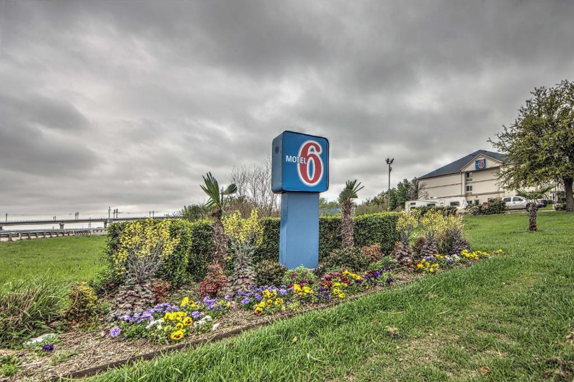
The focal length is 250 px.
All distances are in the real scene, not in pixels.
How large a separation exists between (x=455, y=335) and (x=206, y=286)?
11.1 ft

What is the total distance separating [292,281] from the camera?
436 cm

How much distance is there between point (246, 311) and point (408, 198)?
43.8 m

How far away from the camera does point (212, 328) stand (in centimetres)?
291

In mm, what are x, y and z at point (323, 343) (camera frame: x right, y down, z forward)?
(372, 1562, 2615)

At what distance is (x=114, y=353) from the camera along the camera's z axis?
2.52 meters

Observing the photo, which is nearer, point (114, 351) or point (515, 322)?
point (114, 351)

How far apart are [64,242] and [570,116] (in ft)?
103

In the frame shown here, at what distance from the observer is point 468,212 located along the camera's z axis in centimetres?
2352

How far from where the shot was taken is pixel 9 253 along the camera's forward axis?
8102 millimetres

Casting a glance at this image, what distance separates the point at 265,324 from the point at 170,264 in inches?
98.1

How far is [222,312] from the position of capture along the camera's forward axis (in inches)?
132

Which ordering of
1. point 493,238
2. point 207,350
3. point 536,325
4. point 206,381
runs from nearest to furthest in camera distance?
point 206,381 < point 207,350 < point 536,325 < point 493,238

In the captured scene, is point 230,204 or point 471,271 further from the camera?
point 230,204

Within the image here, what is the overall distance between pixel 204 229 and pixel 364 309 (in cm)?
346

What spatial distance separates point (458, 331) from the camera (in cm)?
288

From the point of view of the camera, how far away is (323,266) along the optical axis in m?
5.44

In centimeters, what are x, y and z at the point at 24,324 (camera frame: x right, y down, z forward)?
(-301, 153, 292)

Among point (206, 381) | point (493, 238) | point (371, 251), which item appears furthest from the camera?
point (493, 238)

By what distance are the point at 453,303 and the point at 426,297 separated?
34 centimetres

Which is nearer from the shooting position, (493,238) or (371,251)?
(371,251)

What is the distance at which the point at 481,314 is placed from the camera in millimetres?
3260

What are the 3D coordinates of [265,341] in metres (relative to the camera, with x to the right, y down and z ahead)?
(-0.22, 1.52, 2.56)
